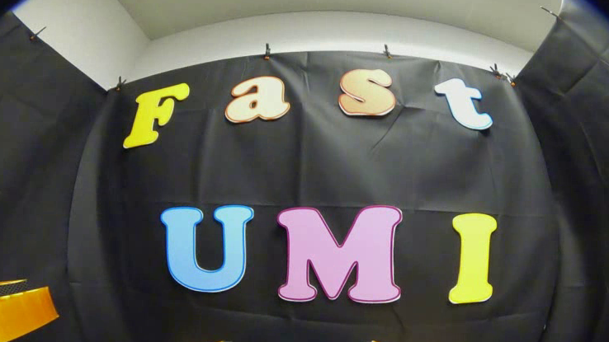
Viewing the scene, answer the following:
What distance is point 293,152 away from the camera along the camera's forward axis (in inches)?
37.56

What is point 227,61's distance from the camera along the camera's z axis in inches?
49.79

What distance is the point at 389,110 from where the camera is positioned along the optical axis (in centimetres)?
102.8

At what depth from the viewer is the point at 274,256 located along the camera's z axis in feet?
2.624

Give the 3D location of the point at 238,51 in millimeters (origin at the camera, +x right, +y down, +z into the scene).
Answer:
(-406, -920, 1554)

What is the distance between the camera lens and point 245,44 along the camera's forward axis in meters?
1.584

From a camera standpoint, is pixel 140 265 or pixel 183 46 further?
pixel 183 46

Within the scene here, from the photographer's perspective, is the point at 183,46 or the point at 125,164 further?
the point at 183,46

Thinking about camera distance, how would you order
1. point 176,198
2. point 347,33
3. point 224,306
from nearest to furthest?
1. point 224,306
2. point 176,198
3. point 347,33

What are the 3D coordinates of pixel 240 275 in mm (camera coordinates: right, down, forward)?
(-209, 378, 776)

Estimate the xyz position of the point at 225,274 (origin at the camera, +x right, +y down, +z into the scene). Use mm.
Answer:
(-261, 375, 778)

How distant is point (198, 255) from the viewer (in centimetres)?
82.7

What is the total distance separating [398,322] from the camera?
664mm

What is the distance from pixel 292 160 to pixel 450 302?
778 millimetres

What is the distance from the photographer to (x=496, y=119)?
95.3 centimetres

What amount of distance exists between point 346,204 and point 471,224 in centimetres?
45.2

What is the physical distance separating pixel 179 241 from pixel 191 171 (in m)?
0.313

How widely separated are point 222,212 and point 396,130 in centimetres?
71.8

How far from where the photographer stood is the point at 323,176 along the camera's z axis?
0.898m

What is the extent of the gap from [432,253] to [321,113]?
0.702m

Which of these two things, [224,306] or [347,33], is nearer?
[224,306]

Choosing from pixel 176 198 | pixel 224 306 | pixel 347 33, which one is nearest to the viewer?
pixel 224 306

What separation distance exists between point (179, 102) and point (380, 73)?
0.938 metres
